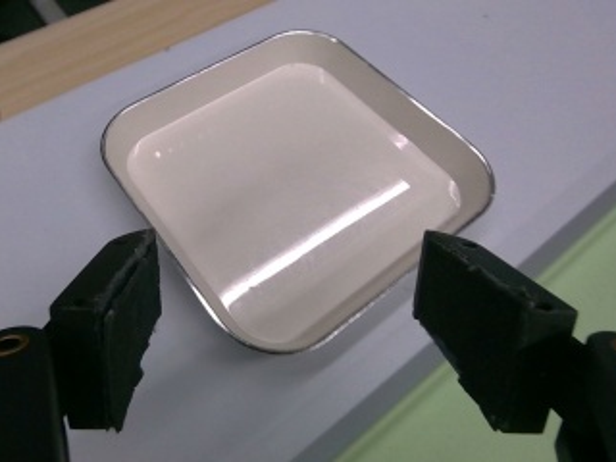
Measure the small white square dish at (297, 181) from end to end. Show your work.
Actual size ≈ 15.5 cm
Opposite edges: (206, 67), (389, 286)
Size in the image = √((389 − 206)² + (286 − 67)²) = 285 px
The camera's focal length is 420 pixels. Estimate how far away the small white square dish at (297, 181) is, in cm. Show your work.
Distance from the camera = focal length × actual size ÷ size in the image = 420 × 15.5 ÷ 285 = 22.8 cm
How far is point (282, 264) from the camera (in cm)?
20.0
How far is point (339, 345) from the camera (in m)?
0.182
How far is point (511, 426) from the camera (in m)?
0.071
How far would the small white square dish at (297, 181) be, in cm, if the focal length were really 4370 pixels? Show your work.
Distance from the camera = focal length × actual size ÷ size in the image = 4370 × 15.5 ÷ 285 = 237.7 cm
